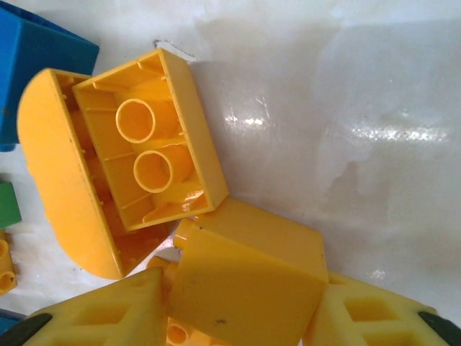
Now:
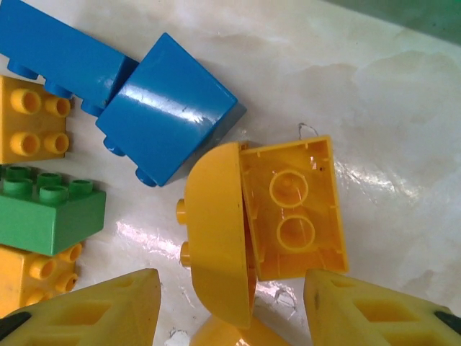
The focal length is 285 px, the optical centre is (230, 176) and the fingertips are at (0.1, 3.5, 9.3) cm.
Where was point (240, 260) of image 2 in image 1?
[91, 205]
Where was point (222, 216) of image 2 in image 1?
[59, 156]
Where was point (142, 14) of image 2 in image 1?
out of view
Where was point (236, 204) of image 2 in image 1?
[69, 141]
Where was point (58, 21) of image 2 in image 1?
out of view
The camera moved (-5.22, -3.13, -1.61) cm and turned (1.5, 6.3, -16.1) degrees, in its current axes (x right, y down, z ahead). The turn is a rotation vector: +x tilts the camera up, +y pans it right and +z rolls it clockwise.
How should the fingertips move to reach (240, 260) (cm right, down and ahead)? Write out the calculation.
Same point in image 1: (91, 205)
Lens distortion: small
With the camera's turn undone = (91, 205) rotated by (-1.5, -6.3, 16.1) degrees = (46, 168)
Parallax in x = 46 - 240 = -194 px
Pixels from centre = 46 - 230 = -184 px
Depth = (focal length * move right - pixels from centre * move ahead) / parallax = (285 * (-5.22) - (-184) * (-1.61)) / (-194) = (-1487.7 - 296.24) / (-194) = -1783.94 / (-194) = 9.2 cm
Right of the camera = (x - centre x) * depth / focal length = (240 - 230) * 9.2 / 285 = 0.3 cm
Down from the camera = (y - centre y) * depth / focal length = (260 - 176) * 9.2 / 285 = 2.7 cm
Offset = (right, down, depth) - fingertips = (0.3, 2.7, 9.2) - (0.1, 3.5, 9.3) = (0.2, -0.8, -0.1) cm
Between the fingers? yes
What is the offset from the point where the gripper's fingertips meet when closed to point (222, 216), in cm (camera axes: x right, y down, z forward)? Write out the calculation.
Same point in image 1: (59, 156)
Lens distortion: small
With the camera's turn undone = (59, 156) rotated by (-1.5, -6.3, 16.1) degrees = (27, 108)
Parallax in x = 27 - 222 = -195 px
Pixels from centre = 27 - 230 = -203 px
Depth = (focal length * move right - pixels from centre * move ahead) / parallax = (285 * (-5.22) - (-203) * (-1.61)) / (-195) = (-1487.7 - 326.83) / (-195) = -1814.53 / (-195) = 9.3 cm
Right of the camera = (x - centre x) * depth / focal length = (222 - 230) * 9.3 / 285 = -0.3 cm
Down from the camera = (y - centre y) * depth / focal length = (216 - 176) * 9.3 / 285 = 1.3 cm
Offset = (right, down, depth) - fingertips = (-0.3, 1.3, 9.3) - (0.1, 3.5, 9.3) = (-0.4, -2.2, 0.0) cm
Between the fingers? no
